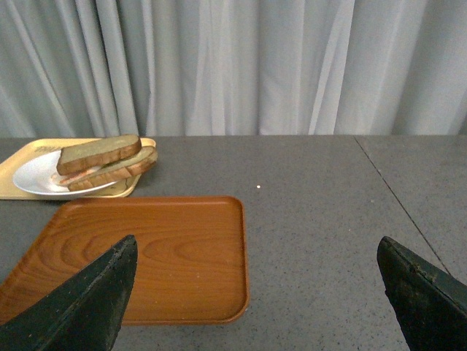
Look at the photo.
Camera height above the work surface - 311 mm
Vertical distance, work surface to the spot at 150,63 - 179 mm
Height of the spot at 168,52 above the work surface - 197 mm
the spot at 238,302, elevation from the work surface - 0 mm
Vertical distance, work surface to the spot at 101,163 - 64 mm
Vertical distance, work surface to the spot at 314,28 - 242 mm
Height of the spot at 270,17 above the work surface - 261 mm
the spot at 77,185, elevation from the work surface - 38 mm
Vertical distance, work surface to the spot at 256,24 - 247 mm
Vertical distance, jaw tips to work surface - 237 mm
